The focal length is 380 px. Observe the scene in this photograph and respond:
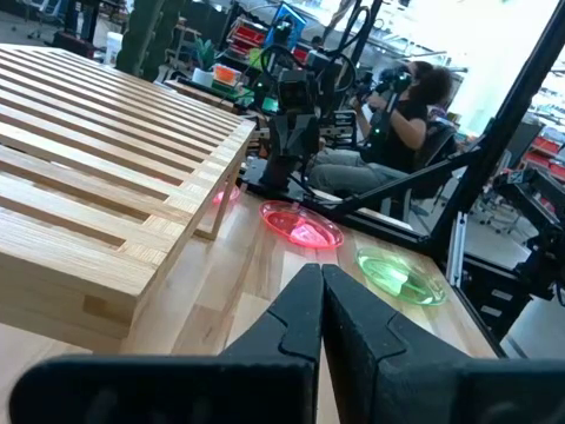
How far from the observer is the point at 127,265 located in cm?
14.7

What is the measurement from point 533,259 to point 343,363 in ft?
3.13

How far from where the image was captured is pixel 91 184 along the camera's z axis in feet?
0.63

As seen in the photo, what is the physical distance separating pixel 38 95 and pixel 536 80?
79.9cm

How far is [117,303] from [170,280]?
0.30m

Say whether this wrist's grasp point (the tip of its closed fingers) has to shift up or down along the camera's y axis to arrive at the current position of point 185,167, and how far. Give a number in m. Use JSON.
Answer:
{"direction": "up", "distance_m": 0.050}

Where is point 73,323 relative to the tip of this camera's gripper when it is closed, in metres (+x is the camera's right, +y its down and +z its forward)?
(-0.089, 0.021, 0.032)

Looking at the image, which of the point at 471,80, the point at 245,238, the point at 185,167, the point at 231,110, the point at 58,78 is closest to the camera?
the point at 185,167

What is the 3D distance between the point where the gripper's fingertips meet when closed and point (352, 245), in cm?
62.4

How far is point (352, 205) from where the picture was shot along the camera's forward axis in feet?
2.63

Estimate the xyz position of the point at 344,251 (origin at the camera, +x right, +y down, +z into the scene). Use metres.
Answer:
(0.111, 0.071, 0.683)

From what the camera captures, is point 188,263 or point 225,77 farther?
point 225,77

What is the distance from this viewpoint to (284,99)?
58.9 centimetres

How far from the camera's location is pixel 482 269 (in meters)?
0.83

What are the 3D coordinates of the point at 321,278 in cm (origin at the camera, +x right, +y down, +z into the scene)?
(1.0, 1.6, 9.2)

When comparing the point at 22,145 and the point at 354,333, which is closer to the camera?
the point at 354,333

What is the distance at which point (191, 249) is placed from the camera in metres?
0.51

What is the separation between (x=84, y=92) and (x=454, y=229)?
706 mm

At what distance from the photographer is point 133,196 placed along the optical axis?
7.82 inches

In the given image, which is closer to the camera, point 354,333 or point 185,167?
point 354,333

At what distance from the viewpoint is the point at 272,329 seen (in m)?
0.07

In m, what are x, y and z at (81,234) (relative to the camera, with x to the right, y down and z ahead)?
(-0.083, 0.009, 0.157)

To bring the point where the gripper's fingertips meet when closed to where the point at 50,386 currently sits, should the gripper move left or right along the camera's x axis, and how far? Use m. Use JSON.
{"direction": "left", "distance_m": 0.033}

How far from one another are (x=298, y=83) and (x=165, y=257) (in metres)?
0.47

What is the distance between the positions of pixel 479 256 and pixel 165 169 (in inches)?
33.71

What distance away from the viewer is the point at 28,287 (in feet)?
0.44

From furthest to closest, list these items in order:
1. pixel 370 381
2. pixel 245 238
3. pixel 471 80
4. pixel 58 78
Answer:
pixel 471 80 → pixel 245 238 → pixel 58 78 → pixel 370 381
